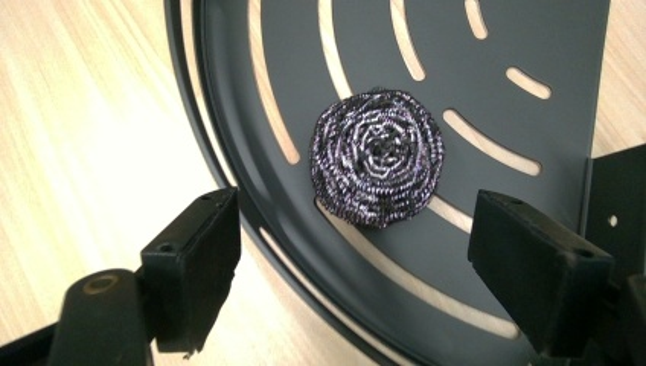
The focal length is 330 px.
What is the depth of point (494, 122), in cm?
17.3
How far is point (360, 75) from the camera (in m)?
0.181
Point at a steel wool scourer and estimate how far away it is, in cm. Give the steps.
Position in the image: (377, 157)
Opposite edges: (377, 90), (377, 226)
Apparent size = 226 - 90 = 136 px
Physical size ≈ 5.8 cm
Distance = focal length × physical size / apparent size = 330 × 5.8 / 136 = 14.1 cm
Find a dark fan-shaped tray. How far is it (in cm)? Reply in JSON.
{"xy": [535, 63], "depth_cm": 17.4}
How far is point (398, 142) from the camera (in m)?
0.134
